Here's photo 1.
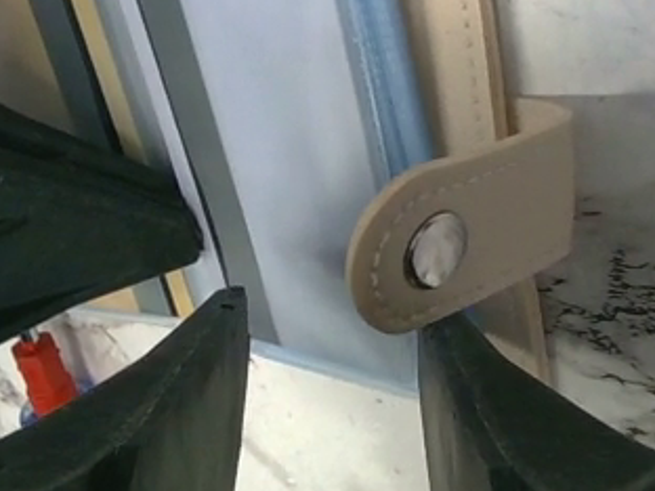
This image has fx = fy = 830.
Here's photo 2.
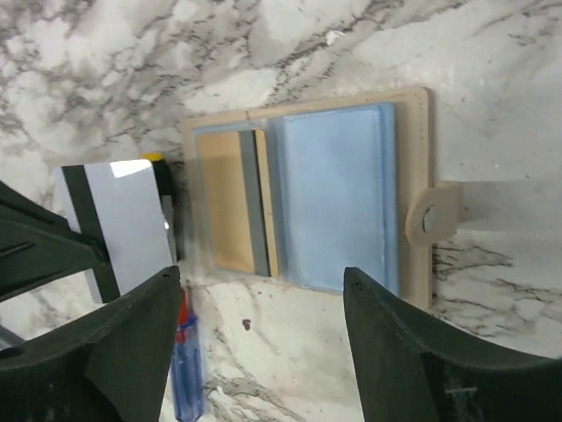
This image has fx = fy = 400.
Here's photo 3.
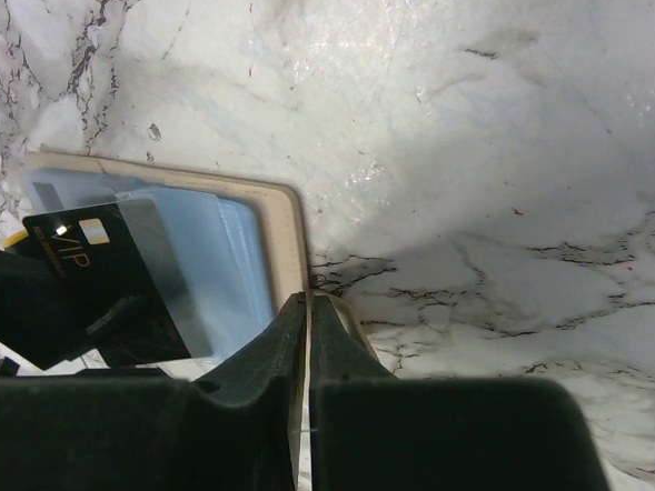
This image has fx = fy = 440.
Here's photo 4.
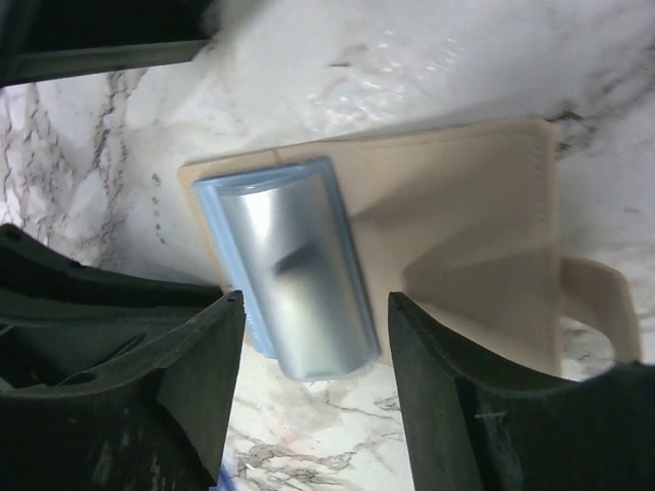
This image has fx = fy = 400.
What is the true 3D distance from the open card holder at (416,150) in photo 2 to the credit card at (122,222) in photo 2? roughly 15.6 cm
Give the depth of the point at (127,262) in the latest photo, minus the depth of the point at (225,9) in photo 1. 10.9 cm
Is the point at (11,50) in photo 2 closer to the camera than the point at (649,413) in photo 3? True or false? false
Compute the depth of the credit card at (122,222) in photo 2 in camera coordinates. roughly 21.9 cm
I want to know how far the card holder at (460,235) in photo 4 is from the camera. roughly 14.4 cm
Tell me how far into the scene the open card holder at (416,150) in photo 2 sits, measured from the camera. roughly 18.1 cm
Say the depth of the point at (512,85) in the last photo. roughly 11.6 cm
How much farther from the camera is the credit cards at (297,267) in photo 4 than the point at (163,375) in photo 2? 4.0 cm
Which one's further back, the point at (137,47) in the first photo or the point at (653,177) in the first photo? the point at (137,47) in the first photo
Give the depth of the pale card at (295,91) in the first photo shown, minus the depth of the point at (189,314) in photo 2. -16.3 cm
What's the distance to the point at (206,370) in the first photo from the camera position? roughly 11.4 cm
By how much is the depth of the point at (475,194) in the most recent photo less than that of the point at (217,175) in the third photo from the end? 11.1 cm
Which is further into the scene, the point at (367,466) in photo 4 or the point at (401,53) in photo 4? the point at (367,466) in photo 4
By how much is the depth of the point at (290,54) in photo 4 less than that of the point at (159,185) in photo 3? 2.9 cm
